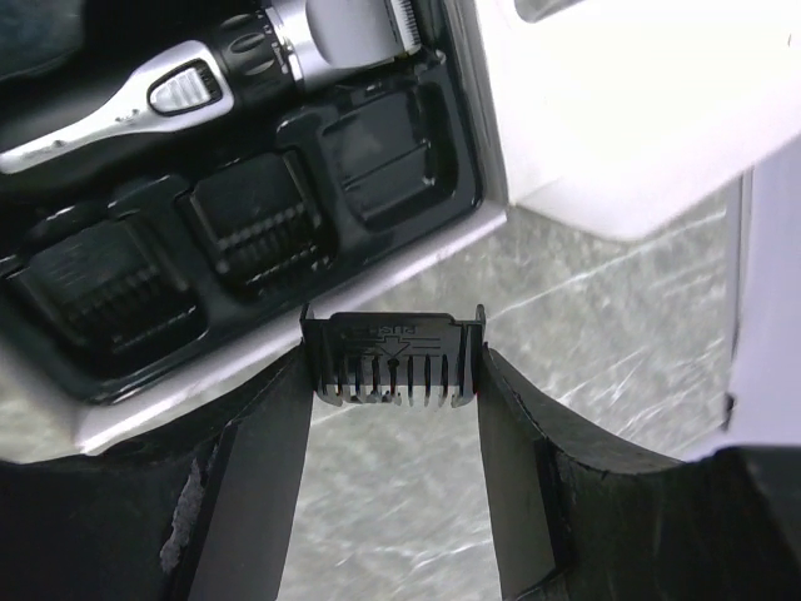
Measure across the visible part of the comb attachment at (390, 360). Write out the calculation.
Actual size ≈ 2.7 cm
Edges: (390, 402), (392, 313)
Apparent size = √((392 − 390)² + (402 − 313)²) = 89 px
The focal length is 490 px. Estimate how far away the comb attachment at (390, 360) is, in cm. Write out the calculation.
Depth = focal length × actual size ÷ apparent size = 490 × 2.7 ÷ 89 = 14.9 cm
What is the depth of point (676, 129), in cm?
24.7
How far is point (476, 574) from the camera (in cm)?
50.3
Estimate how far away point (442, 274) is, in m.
0.307
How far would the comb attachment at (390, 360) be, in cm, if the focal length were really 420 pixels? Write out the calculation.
Depth = focal length × actual size ÷ apparent size = 420 × 2.7 ÷ 89 = 12.7 cm
